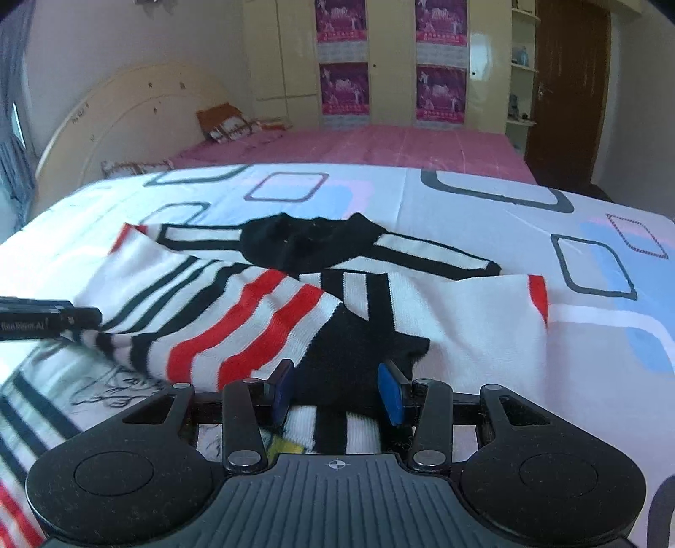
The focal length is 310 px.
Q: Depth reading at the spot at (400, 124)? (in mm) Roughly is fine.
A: It's 2202 mm away.
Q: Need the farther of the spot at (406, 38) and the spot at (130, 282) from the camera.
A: The more distant is the spot at (406, 38).
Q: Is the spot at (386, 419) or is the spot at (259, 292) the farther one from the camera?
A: The spot at (259, 292) is further away.
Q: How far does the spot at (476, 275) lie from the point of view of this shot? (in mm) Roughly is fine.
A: 265 mm.
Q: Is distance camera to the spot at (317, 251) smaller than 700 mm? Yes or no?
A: yes
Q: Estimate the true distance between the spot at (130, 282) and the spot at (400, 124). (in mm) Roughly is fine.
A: About 2434 mm apart.
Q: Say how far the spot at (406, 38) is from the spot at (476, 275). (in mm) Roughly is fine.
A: I get 2384 mm.
